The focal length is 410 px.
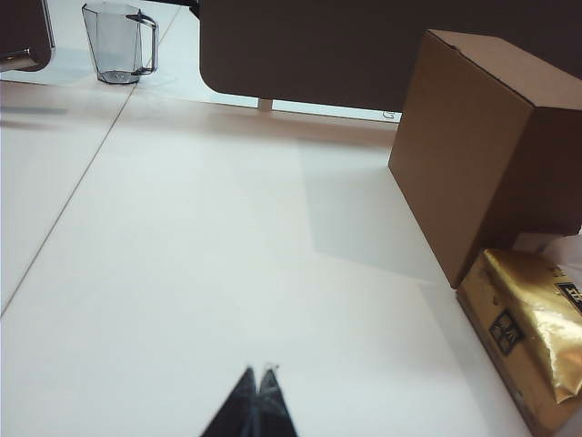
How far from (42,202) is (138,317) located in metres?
0.175

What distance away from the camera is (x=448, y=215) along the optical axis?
15.36 inches

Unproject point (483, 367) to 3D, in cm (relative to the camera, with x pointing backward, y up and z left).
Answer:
(-31.0, -11.0, -13.8)

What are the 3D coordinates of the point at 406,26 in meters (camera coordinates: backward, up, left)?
(-0.591, 0.275, -0.154)

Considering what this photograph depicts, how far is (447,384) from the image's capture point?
0.960 ft

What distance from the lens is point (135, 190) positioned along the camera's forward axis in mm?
427

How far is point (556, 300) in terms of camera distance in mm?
289

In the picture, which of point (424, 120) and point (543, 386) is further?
point (424, 120)

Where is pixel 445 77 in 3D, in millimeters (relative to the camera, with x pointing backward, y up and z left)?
(-409, 140, -144)

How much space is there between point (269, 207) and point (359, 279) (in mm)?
129

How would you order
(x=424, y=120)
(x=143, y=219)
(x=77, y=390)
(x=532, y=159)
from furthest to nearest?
(x=424, y=120), (x=143, y=219), (x=532, y=159), (x=77, y=390)

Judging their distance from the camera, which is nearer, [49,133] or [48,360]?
[48,360]

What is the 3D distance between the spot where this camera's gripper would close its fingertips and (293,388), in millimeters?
191

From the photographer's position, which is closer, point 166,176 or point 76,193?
point 76,193

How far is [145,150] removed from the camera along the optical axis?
49.6 cm

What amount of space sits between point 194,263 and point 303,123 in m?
0.355

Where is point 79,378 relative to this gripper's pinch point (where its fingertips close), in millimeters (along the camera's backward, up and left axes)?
(-160, -60, 126)

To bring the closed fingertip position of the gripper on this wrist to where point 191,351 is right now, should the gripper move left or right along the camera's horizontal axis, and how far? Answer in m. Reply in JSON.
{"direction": "left", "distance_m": 0.064}

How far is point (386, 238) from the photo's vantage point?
42.5 centimetres

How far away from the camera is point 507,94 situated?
1.016 ft

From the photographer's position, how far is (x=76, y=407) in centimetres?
24.0

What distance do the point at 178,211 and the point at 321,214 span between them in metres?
0.147

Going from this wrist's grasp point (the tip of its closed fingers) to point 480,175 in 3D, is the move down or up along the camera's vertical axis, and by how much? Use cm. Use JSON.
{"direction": "up", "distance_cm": 7.4}

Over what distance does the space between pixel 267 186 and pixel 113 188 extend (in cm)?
16.2

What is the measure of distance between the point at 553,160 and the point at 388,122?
1.360 feet

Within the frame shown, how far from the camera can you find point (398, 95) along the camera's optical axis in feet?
2.145

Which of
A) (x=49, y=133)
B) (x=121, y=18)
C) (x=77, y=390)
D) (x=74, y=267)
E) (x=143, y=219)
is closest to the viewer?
(x=77, y=390)
